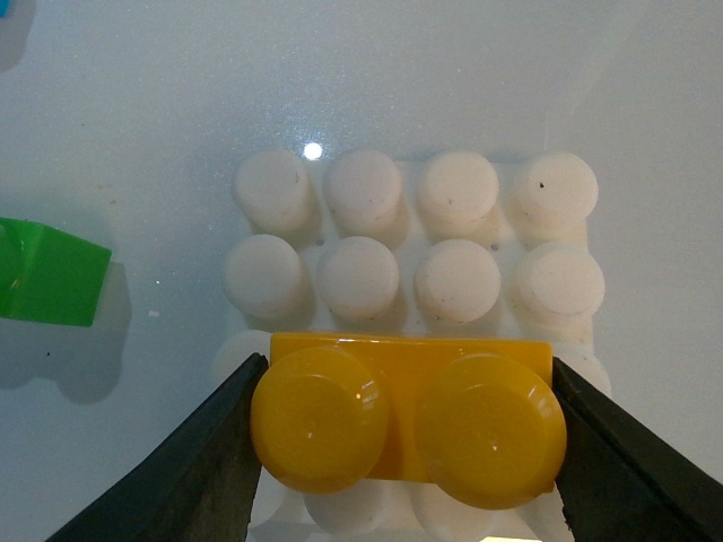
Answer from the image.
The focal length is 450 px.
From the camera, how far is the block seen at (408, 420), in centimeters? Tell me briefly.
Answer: Looks like 8.8 cm.
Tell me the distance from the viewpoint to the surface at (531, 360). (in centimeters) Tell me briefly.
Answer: The depth is 8.8 cm.
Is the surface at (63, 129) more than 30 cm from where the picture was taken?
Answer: no
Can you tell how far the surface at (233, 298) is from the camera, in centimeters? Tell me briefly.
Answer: It's 14.8 cm away.
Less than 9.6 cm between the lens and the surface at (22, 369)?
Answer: no
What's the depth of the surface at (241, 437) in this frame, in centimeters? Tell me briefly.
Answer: Somewhere near 8.1 cm.
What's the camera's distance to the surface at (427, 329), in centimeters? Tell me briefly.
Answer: 15.0 cm from the camera.
